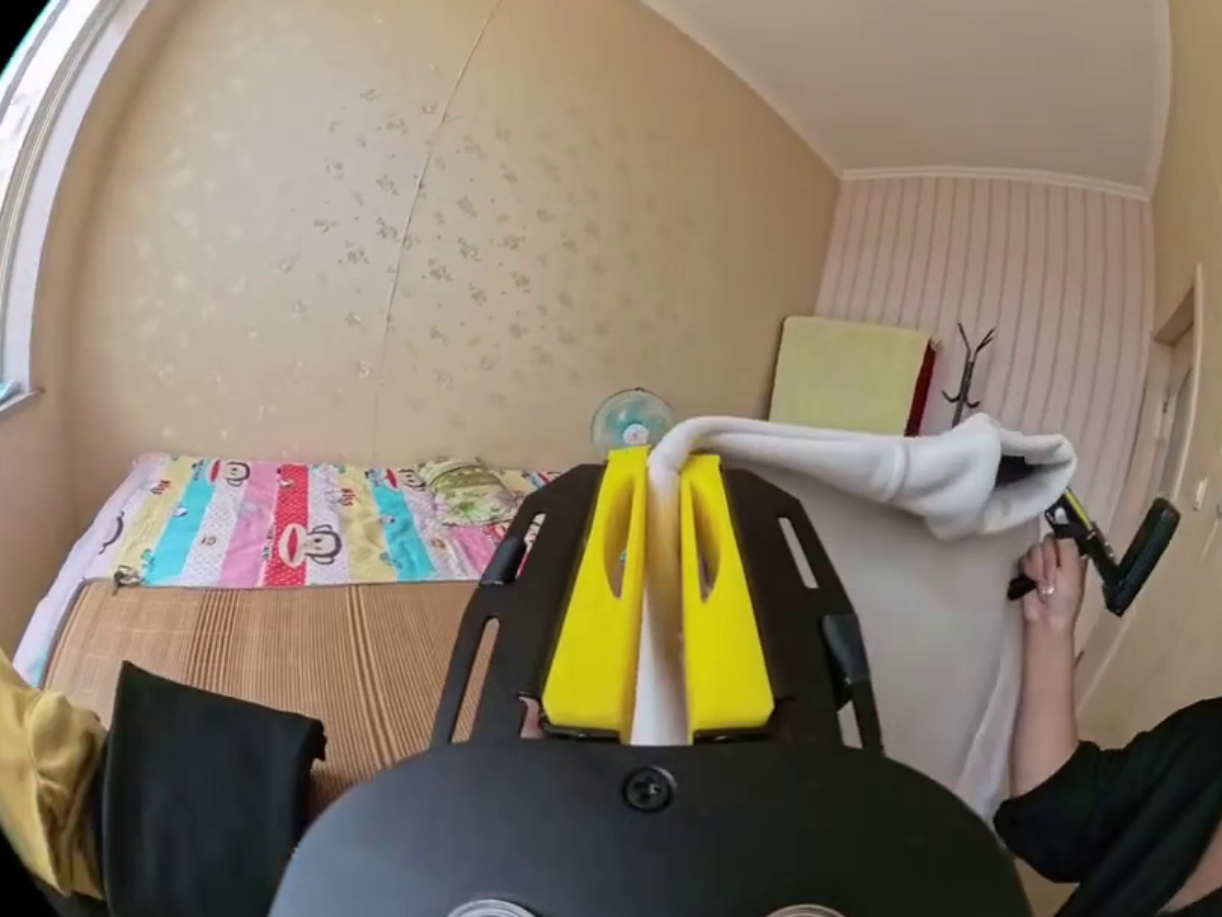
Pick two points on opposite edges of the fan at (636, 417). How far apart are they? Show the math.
Physical size ≈ 39.3 cm
Edges: (592, 428), (668, 410)
Size in the image = √((668 − 592)² + (428 − 410)²) = 78 px
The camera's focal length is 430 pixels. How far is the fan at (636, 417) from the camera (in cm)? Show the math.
Distance = focal length × physical size / size in the image = 430 × 39.3 / 78 = 216.7 cm
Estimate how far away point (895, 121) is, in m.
2.302
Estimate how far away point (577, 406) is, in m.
2.277
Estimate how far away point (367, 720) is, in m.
0.599
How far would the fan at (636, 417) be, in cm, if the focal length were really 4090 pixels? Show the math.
Distance = focal length × physical size / size in the image = 4090 × 39.3 / 78 = 2060.7 cm
